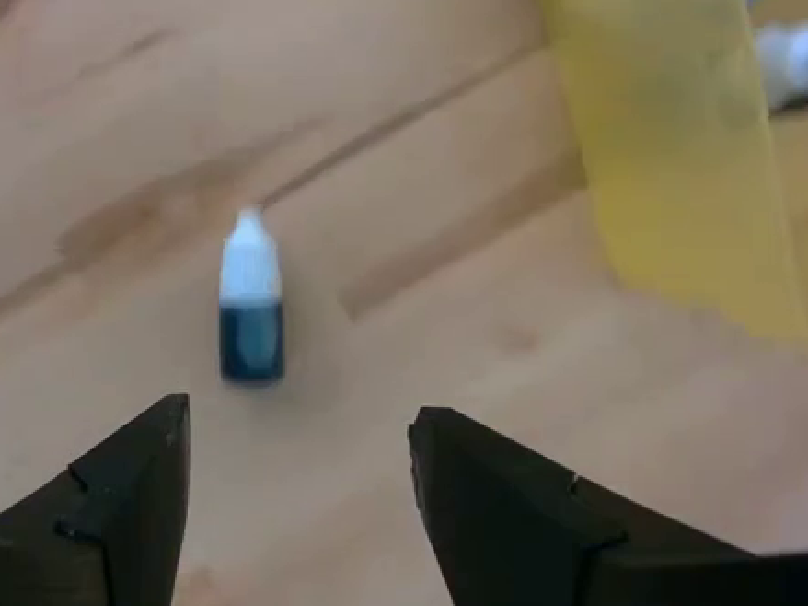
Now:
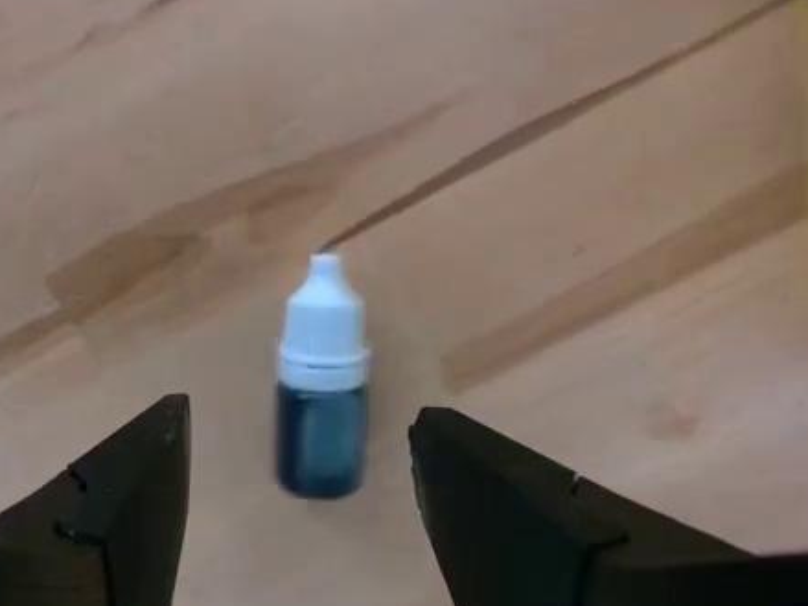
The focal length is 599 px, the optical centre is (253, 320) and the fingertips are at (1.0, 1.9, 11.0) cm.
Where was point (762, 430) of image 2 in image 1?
[584, 345]
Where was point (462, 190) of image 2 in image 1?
[341, 171]
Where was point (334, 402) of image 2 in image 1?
[260, 315]
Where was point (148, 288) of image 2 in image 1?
[129, 241]
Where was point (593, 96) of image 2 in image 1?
[423, 105]
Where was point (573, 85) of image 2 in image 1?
[409, 96]
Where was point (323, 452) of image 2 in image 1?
[253, 349]
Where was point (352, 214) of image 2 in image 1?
[265, 189]
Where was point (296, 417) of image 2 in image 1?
[234, 329]
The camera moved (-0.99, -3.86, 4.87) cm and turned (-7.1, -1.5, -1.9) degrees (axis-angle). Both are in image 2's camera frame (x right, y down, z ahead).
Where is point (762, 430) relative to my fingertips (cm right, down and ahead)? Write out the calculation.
In image 1: (584, 345)
Lens distortion: small
With the camera's turn undone = (584, 345) rotated by (7.1, 1.5, 1.9) degrees = (605, 282)
Disparity in x = 605 - 762 = -157 px
Pixels from centre = 605 - 253 = 352 px
Depth = (focal length * move right - pixels from centre * move ahead) / disparity = (599 * (-0.99) - 352 * 4.87) / (-157) = (-593.01 - 1714.24) / (-157) = -2307.25 / (-157) = 14.7 cm
Right of the camera ~ 12.7 cm
Down from the camera ~ 2.7 cm
Offset = (right, down, depth) - fingertips = (12.7, 2.7, 14.7) - (1.0, 1.9, 11.0) = (11.7, 0.8, 3.7) cm
Would closing now pinch that exact spot? no
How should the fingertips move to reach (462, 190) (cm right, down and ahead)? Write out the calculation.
In image 1: (341, 171)
Lens distortion: small
With the camera's turn undone = (341, 171) rotated by (7.1, 1.5, 1.9) degrees = (367, 92)
Disparity in y = 92 - 190 = -98 px
Pixels from centre = 92 - 320 = -228 px
Depth = (focal length * move down - pixels from centre * move ahead) / disparity = (599 * (-3.86) - (-228) * 4.87) / (-98) = (-2312.14 - (-1110.36)) / (-98) = -1201.78 / (-98) = 12.3 cm
Right of the camera = (x - centre x) * depth / focal length = (462 - 253) * 12.3 / 599 = 4.3 cm
Down from the camera = (y - centre y) * depth / focal length = (190 - 320) * 12.3 / 599 = -2.7 cm
Offset = (right, down, depth) - fingertips = (4.3, -2.7, 12.3) - (1.0, 1.9, 11.0) = (3.3, -4.6, 1.3) cm
Would closing now pinch that exact spot? no
